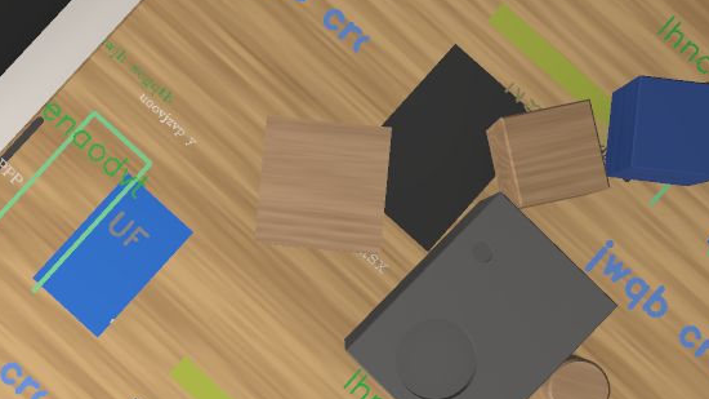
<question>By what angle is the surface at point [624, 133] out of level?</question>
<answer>90°</answer>
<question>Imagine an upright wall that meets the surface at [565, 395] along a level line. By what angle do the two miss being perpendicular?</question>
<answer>0°</answer>
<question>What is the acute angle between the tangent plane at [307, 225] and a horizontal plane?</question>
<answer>0°</answer>
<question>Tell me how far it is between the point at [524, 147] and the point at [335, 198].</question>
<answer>8.2 centimetres</answer>
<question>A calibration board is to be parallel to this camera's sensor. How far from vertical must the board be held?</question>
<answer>86°</answer>
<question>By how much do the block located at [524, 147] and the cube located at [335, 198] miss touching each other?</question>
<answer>4.7 centimetres</answer>
